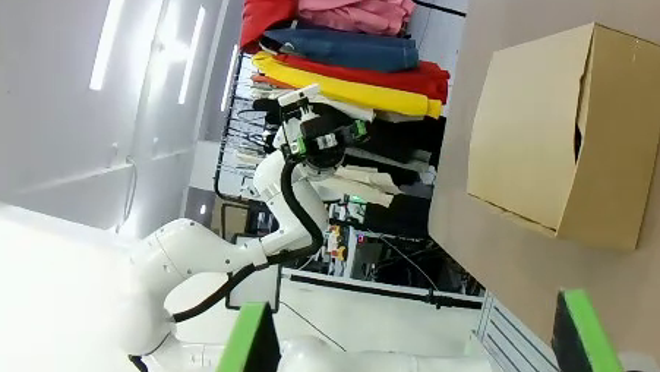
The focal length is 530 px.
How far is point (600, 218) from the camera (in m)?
0.423
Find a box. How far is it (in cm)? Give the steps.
Location: (572, 100)
Edges: (544, 232), (590, 25)
Size in pixels = √((590 - 544)² + (232 - 25)²) = 212 px
Actual size ≈ 18.1 cm
Distance from the camera = focal length · actual size / size in pixels = 530 · 18.1 / 212 = 45.2 cm
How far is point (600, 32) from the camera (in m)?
0.408
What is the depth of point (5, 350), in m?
1.275
